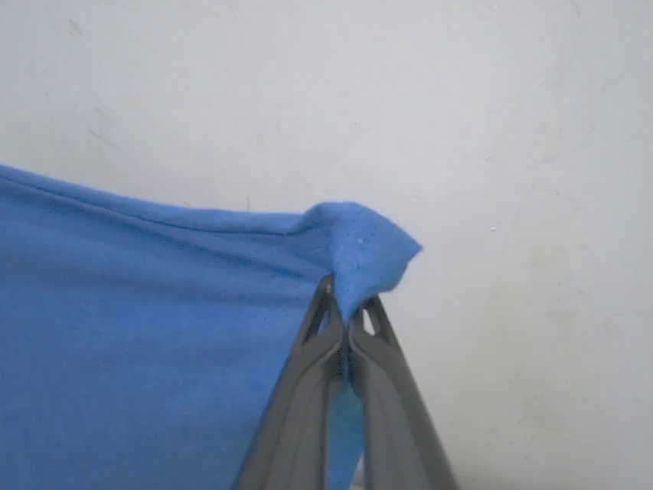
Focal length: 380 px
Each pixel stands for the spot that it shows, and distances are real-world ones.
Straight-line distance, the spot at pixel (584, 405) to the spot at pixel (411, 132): 33 cm.
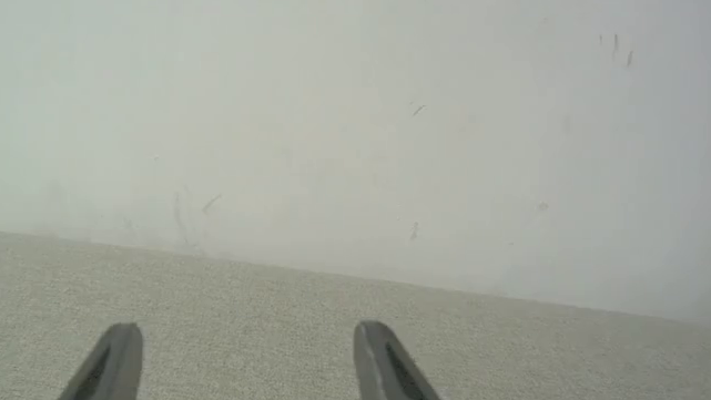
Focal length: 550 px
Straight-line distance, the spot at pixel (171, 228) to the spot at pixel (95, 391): 57 cm.
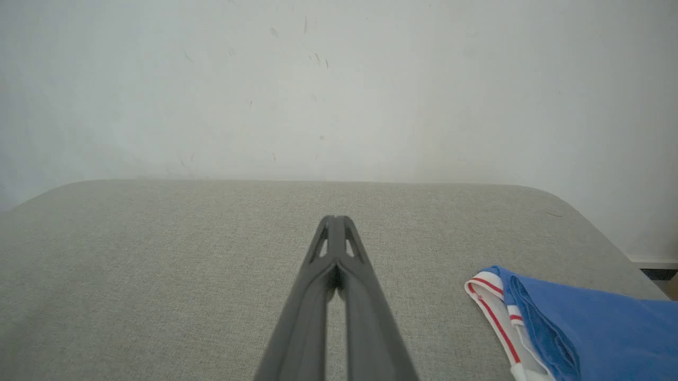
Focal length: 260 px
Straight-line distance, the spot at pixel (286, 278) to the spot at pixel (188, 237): 16 cm.
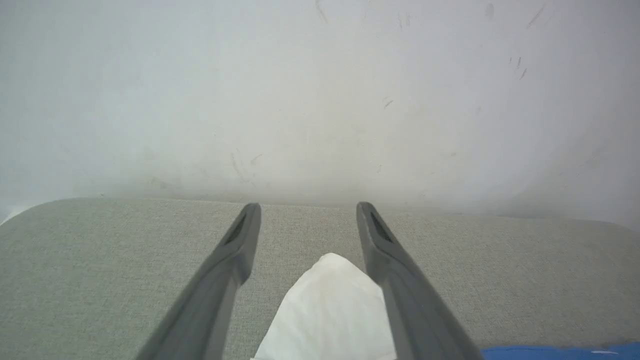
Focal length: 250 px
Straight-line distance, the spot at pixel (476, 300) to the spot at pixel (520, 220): 21 cm.
